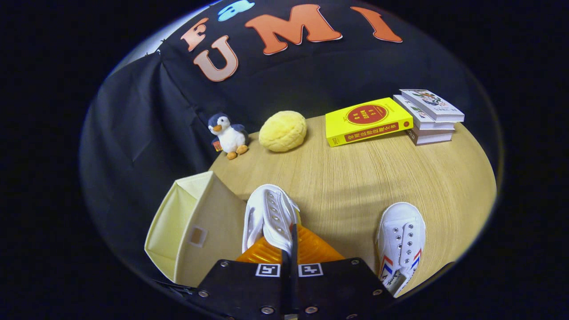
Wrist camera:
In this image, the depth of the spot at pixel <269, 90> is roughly 62 cm.
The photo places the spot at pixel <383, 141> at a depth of 34 cm.
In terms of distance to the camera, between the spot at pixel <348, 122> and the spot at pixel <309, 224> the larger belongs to the spot at pixel <348, 122>.
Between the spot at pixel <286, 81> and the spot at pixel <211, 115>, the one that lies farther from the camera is the spot at pixel <211, 115>.
